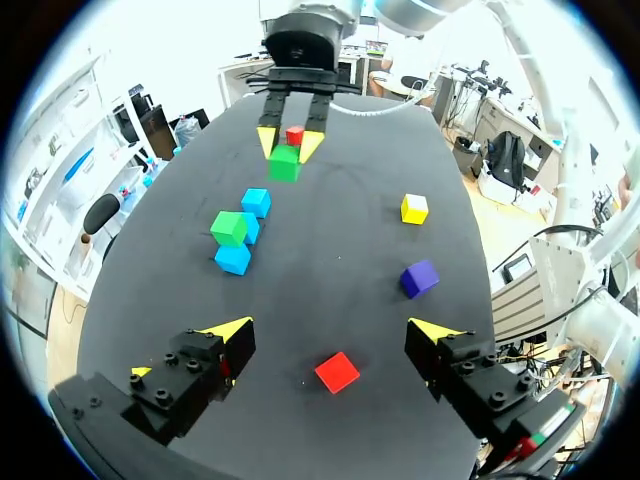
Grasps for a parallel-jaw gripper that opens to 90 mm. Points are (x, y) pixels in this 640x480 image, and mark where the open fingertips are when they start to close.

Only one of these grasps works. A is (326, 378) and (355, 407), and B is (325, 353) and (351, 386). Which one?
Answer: B

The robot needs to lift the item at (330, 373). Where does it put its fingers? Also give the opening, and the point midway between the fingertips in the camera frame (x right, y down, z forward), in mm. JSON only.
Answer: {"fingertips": [[314, 386], [357, 356]], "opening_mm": 52, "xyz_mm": [7, 126, 181]}

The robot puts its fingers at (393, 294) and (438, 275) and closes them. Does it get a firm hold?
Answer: Yes

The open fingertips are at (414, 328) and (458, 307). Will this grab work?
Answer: No

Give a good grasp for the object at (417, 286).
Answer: [[406, 260], [427, 306]]

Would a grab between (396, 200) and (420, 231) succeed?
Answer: Yes

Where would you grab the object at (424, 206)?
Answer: [[395, 211], [427, 216]]

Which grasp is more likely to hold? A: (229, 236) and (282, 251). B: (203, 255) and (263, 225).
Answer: B

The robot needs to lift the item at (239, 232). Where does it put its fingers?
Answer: [[213, 242], [251, 247]]

